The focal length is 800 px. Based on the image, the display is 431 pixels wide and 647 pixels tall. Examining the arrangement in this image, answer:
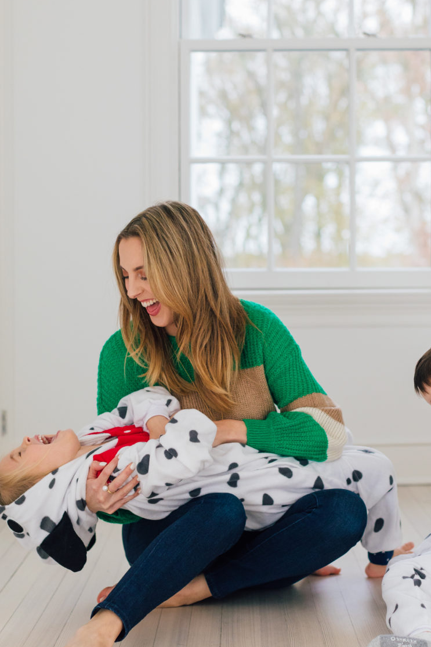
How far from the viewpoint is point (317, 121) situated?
3029 mm

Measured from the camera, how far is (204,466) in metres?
1.58

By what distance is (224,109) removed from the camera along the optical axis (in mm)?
3040

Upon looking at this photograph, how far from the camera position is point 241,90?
303 cm

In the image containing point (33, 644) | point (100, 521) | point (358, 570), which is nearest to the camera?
point (33, 644)

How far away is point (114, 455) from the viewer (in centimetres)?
165

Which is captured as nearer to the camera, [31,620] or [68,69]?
[31,620]

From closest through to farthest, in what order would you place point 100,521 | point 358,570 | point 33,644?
point 33,644
point 358,570
point 100,521

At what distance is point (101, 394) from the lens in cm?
192

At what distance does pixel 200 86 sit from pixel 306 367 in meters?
1.63

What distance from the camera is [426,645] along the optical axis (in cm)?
147

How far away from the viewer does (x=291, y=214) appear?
305cm

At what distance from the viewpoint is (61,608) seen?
1.82 metres

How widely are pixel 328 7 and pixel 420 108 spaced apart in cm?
53

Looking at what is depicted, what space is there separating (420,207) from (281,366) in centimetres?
152

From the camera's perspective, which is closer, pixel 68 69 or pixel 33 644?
pixel 33 644

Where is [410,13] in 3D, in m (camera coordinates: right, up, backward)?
(0.75, 1.19, -3.03)

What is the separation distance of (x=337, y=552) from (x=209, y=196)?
66.5 inches

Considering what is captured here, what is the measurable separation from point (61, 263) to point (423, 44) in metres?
1.59

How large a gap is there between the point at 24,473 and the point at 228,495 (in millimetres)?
424

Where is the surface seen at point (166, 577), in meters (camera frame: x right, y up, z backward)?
(-0.09, -0.46, -1.49)

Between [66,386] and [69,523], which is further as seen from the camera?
[66,386]

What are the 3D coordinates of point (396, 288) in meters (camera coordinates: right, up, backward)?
(0.69, 0.13, -3.04)
